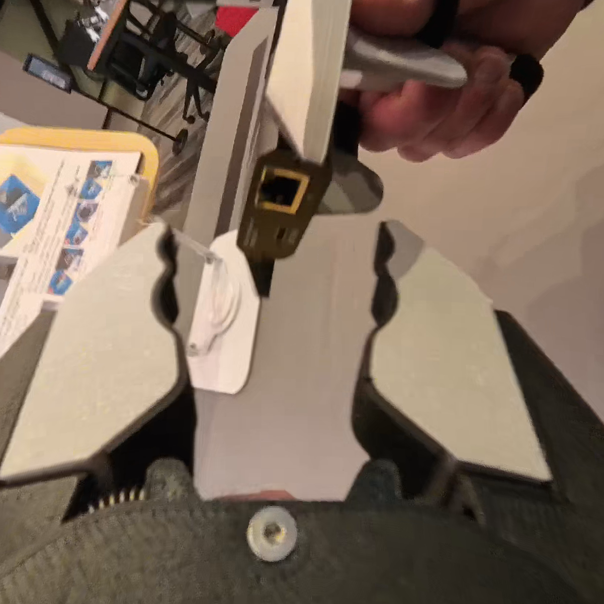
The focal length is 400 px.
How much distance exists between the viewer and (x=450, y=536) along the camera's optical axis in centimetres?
5.4

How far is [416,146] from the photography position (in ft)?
0.60

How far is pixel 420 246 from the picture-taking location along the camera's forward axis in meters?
0.11

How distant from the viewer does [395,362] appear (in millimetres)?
79

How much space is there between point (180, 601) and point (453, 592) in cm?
3.0

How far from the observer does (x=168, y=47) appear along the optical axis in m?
2.44

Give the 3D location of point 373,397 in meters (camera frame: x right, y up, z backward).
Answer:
(0.012, -0.016, -0.073)

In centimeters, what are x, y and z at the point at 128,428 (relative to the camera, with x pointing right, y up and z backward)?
(-2.8, -2.0, -6.6)

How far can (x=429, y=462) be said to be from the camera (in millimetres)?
68

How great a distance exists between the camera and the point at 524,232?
276 mm

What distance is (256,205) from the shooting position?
0.375 feet

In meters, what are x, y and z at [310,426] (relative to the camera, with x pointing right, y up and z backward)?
(0.006, -0.109, -0.384)

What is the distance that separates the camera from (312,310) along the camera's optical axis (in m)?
0.42

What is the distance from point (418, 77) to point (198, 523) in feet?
0.39
